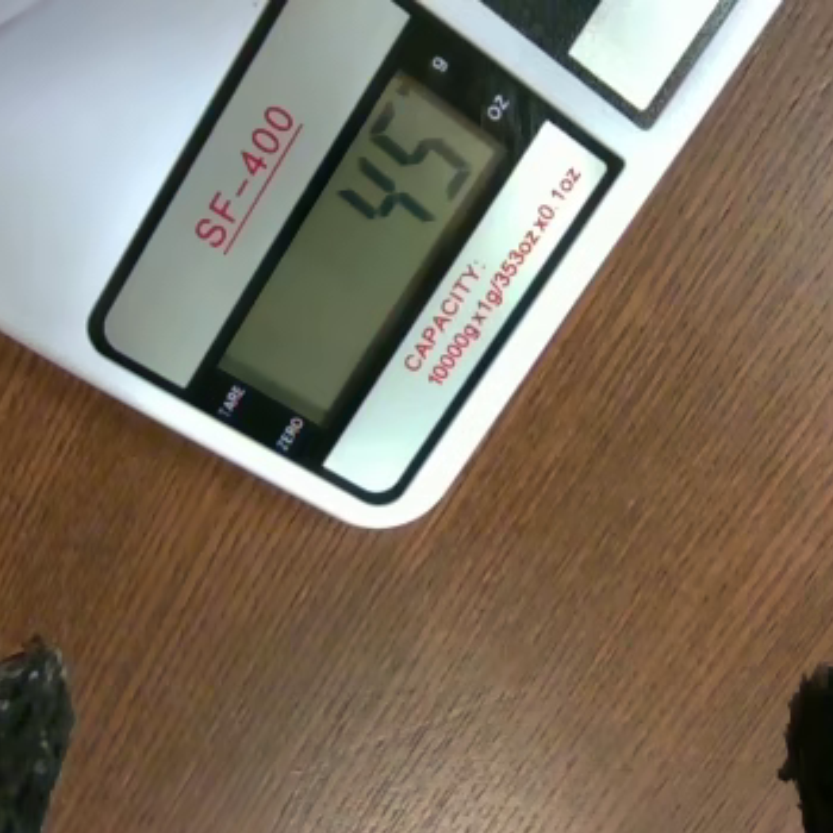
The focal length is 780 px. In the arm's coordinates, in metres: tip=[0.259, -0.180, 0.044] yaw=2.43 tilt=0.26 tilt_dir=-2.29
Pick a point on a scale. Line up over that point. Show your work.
Scale: pixel (282, 203)
Going straight down, the gripper lands at: (440, 548)
Error right in the image ≈ -0.024 m
Error up in the image ≈ 0.062 m
Image right, in the arm's axes = (cos(yaw), sin(yaw)) = (cos(2.43), sin(2.43)) = (-0.757, 0.653)
Image up, in the arm's axes = (-sin(yaw), cos(yaw)) = (-0.653, -0.757)
Move = error right × image right + error up × image up = -0.024 × (-0.757, 0.653) + 0.062 × (-0.653, -0.757) = (-0.022, -0.063) m
Target = tip + move = (0.259, -0.180) + (-0.022, -0.063) = (0.237, -0.243) m
Length of the move = √((-0.022)² + (-0.063)²) = 0.067 m
Lined up before the move (within 0.02 m)? 0.067 ≥ 0.02, so no
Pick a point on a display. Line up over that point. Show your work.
Display: pixel (420, 165)
Going straight down, the gripper lands at: (440, 548)
Error right in the image ≈ -0.003 m
Error up in the image ≈ 0.068 m
Image right, in the arm's axes = (cos(yaw), sin(yaw)) = (cos(2.43), sin(2.43)) = (-0.757, 0.653)
Image up, in the arm's axes = (-sin(yaw), cos(yaw)) = (-0.653, -0.757)
Move = error right × image right + error up × image up = -0.003 × (-0.757, 0.653) + 0.068 × (-0.653, -0.757) = (-0.042, -0.053) m
Target = tip + move = (0.259, -0.180) + (-0.042, -0.053) = (0.217, -0.233) m
Length of the move = √((-0.042)² + (-0.053)²) = 0.068 m
Lined up before the move (within 0.02 m)? 0.068 ≥ 0.02, so no
